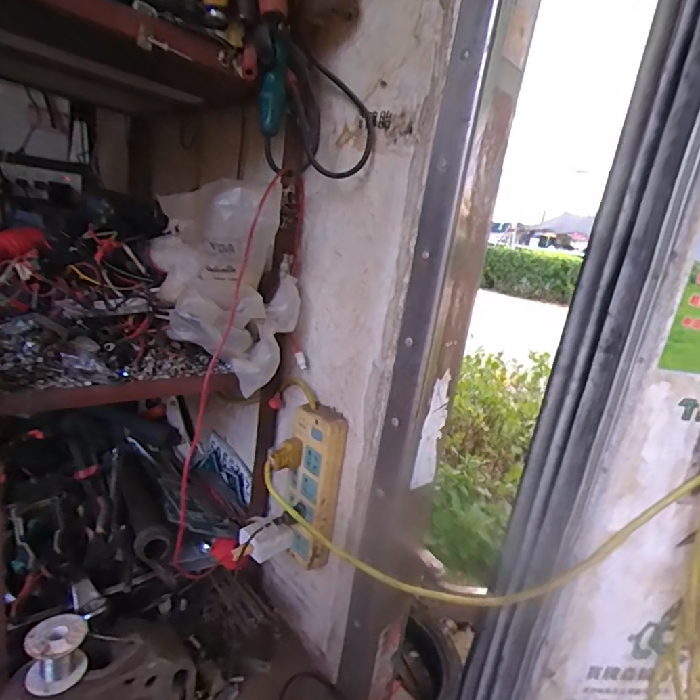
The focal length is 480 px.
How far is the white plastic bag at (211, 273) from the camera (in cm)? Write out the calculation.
Endpoints: (211, 182), (247, 398)
True span ≈ 28.9 cm
Span in pixels = sqrt((247 - 211)^2 + (398 - 182)^2) = 219 px
Distance from the camera = focal length * true span / span in pixels = 480 * 28.9 / 219 = 63.3 cm
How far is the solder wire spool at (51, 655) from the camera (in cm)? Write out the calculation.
Endpoints: (56, 615), (56, 694)
True span ≈ 8.5 cm
Span in pixels = 694 - 615 = 79 px
Distance from the camera = focal length * true span / span in pixels = 480 * 8.5 / 79 = 51.6 cm
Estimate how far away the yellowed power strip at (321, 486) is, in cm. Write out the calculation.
Endpoints: (322, 404), (301, 565)
True span ≈ 23.2 cm
Span in pixels = sqrt((322 - 301)^2 + (565 - 404)^2) = 162 px
Distance from the camera = focal length * true span / span in pixels = 480 * 23.2 / 162 = 68.7 cm
